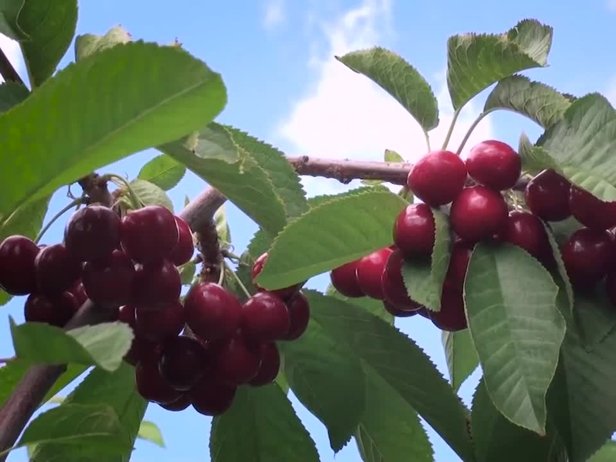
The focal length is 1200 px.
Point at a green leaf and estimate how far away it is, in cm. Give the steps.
Pixel: (514, 330)
Edges: (499, 244), (532, 430)
Span in pixels = √((532 - 499)² + (430 - 244)²) = 189 px
True span ≈ 7.2 cm
Distance from the camera = focal length × true span / span in pixels = 1200 × 7.2 / 189 = 45.7 cm
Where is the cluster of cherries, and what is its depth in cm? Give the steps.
Pixel: (466, 230)
Edges: (348, 296), (520, 164)
Span in pixels = √((520 - 348)² + (296 - 164)²) = 217 px
True span ≈ 9.1 cm
Distance from the camera = focal length × true span / span in pixels = 1200 × 9.1 / 217 = 50.3 cm
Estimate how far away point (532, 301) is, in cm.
46.2
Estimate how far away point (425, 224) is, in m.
0.488
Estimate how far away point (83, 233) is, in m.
0.490
